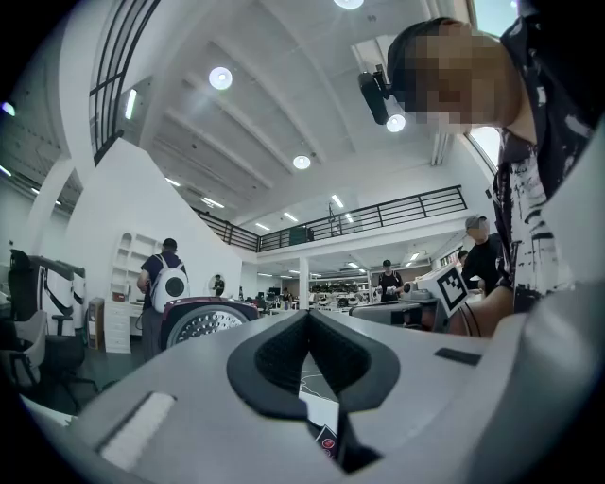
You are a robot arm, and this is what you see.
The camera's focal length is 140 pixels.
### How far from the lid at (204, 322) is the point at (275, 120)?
5.71 metres.

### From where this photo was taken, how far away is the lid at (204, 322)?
0.28 metres.

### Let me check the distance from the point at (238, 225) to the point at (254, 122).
5.59 metres.

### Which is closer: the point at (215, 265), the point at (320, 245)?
The point at (215, 265).

